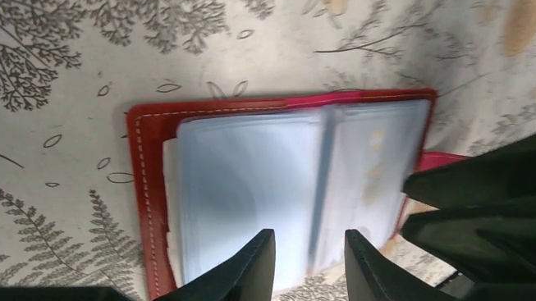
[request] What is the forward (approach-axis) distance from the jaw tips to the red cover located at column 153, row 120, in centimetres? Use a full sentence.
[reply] In the pointing direction, the distance still to close between the jaws and the red cover located at column 153, row 120 is 1.2 cm.
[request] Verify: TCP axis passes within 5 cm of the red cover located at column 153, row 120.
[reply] Nope
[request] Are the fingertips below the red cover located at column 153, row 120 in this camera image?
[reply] Yep.
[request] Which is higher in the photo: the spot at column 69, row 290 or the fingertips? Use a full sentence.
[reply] In the photo, the fingertips appear higher than the spot at column 69, row 290.
